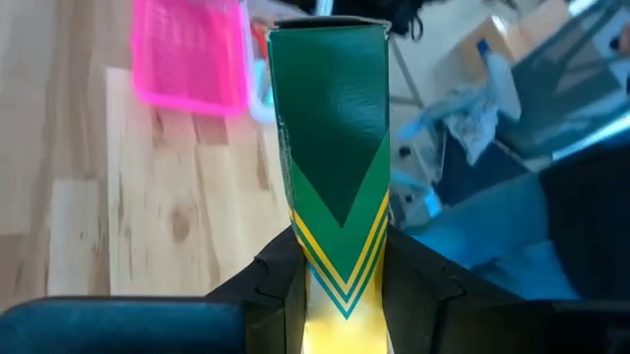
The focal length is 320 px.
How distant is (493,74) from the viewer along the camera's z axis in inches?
40.76

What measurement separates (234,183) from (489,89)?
3.333 feet

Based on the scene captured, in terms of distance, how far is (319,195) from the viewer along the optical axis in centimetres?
7.9

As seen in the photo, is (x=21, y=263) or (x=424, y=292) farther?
(x=21, y=263)

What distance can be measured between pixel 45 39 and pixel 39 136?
127mm

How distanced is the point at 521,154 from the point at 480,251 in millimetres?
725

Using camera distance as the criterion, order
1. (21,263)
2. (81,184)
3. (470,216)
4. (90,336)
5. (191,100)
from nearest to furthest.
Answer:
(90,336), (21,263), (81,184), (191,100), (470,216)

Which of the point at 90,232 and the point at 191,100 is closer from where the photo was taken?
the point at 90,232

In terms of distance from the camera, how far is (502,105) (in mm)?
1038

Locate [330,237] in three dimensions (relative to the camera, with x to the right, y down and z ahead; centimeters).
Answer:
(0.3, 1.5, 8.2)

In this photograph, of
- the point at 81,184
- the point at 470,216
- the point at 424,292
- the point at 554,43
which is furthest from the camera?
the point at 554,43

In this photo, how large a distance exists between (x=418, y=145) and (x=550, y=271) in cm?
105.6

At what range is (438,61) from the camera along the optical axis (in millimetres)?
2627

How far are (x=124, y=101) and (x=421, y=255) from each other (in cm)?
40.4

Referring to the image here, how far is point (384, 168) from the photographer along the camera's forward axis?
0.078 meters

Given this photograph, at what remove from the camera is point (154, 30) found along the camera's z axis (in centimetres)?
42.8

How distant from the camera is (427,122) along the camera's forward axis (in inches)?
52.33

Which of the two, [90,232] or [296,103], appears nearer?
[296,103]

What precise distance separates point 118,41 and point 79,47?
45 millimetres

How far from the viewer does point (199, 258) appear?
34.2 centimetres

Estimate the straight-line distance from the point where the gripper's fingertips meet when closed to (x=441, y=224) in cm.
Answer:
80.8

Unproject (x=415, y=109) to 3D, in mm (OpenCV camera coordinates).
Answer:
(667, -476, 2152)

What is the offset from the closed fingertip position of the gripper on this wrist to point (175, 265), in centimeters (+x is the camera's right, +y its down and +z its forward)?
(-15.6, 7.0, 21.8)

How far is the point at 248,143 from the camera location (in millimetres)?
433

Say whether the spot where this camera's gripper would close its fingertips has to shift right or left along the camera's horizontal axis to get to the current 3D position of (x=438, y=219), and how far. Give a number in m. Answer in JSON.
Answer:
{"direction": "right", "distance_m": 0.320}

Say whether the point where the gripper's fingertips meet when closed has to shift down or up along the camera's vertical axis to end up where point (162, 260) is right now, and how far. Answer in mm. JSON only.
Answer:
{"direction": "down", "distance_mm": 63}

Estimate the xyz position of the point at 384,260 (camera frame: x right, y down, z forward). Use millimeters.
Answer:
(18, 22, 87)
